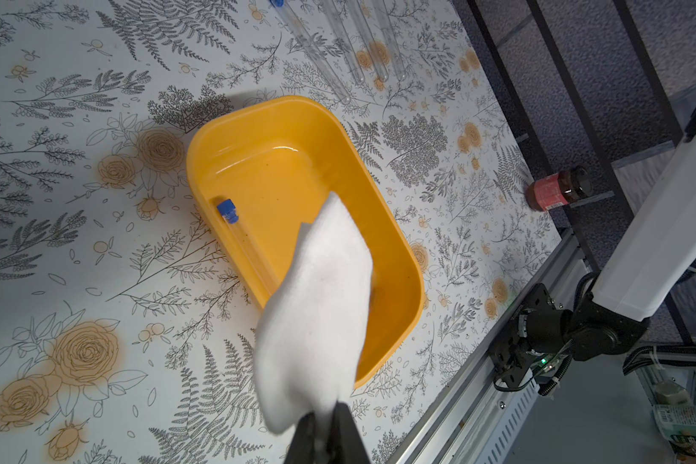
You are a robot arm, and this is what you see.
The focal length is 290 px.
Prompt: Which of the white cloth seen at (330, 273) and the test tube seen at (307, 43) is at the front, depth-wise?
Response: the white cloth

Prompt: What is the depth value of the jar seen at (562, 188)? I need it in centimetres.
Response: about 51.2 centimetres

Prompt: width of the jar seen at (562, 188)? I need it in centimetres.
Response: about 5.5 centimetres

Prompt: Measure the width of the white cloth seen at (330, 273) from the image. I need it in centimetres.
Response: about 3.6 centimetres

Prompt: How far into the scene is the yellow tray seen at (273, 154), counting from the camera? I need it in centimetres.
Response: about 32.1 centimetres

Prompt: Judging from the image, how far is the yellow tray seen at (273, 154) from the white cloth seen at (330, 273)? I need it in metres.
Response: about 0.248 metres

